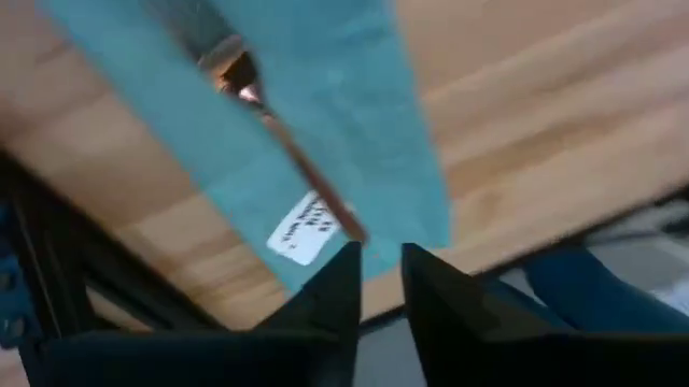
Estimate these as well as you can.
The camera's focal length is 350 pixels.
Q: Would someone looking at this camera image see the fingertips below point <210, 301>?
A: No.
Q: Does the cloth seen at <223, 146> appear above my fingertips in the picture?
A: Yes.
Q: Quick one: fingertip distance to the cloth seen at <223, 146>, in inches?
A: Approx. 4.0 in.
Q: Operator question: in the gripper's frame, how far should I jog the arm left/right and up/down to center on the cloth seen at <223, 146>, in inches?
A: 2.8 in left, 0.8 in up.
